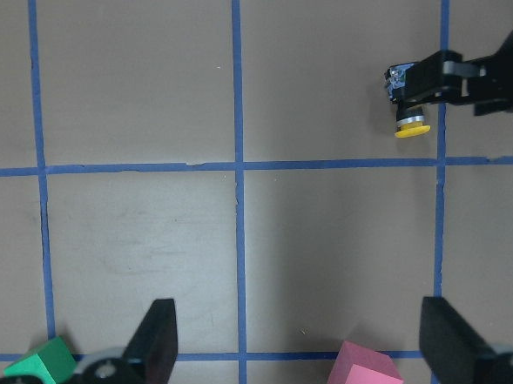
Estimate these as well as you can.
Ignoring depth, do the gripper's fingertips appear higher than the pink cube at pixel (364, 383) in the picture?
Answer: Yes.
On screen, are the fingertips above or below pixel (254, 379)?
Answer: Above.
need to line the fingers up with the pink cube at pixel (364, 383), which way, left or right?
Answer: Right.
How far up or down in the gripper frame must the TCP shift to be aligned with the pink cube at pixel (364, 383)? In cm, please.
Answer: 21.2 cm down.
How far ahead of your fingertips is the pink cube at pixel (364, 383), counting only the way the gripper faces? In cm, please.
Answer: About 25.4 cm.
